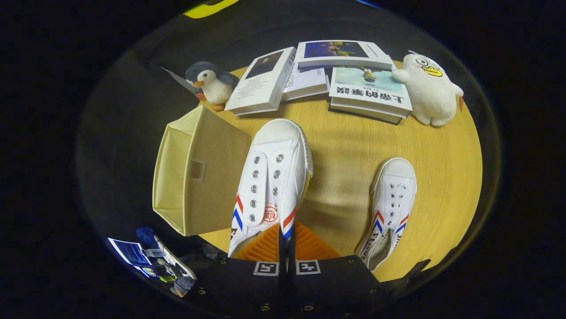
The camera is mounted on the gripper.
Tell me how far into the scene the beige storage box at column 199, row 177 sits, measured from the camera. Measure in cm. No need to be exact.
22 cm

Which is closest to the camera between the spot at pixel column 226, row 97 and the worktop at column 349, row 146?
the worktop at column 349, row 146

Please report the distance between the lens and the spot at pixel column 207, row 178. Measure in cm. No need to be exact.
24 cm

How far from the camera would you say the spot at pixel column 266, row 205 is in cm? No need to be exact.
13 cm

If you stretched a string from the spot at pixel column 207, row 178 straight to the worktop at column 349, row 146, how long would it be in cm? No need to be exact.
30 cm

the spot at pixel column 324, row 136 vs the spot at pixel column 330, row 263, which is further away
the spot at pixel column 324, row 136

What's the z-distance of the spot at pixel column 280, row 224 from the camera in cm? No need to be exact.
12 cm

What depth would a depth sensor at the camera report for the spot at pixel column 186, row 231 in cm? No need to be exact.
18 cm

